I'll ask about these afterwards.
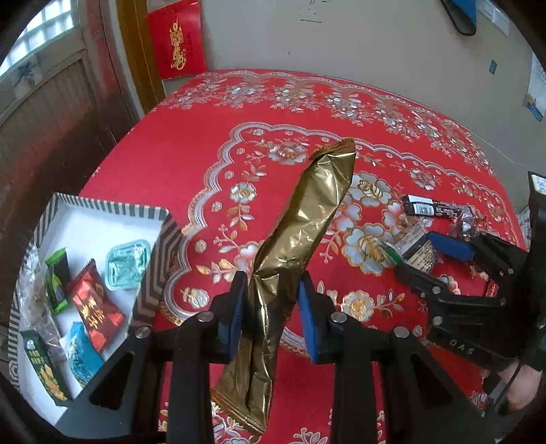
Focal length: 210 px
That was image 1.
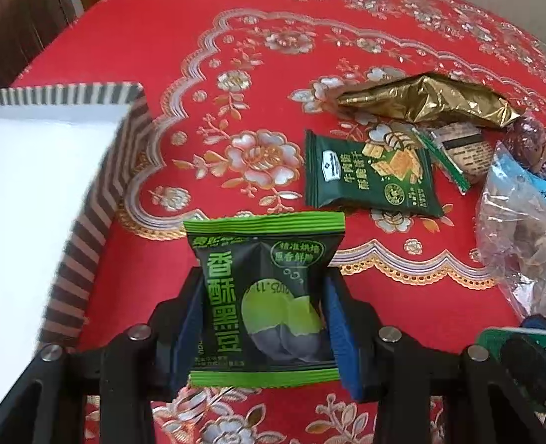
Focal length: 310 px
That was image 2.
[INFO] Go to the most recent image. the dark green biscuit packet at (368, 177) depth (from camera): 0.178 m
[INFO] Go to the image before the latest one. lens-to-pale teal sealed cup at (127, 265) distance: 0.150 m
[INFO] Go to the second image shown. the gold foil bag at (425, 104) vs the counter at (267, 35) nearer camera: The gold foil bag
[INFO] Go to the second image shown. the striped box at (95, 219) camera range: 0.142 m
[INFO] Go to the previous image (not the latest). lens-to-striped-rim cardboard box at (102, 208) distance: 0.172 m
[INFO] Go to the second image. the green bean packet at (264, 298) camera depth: 0.108 m
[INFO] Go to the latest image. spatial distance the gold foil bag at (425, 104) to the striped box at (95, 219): 0.237 m
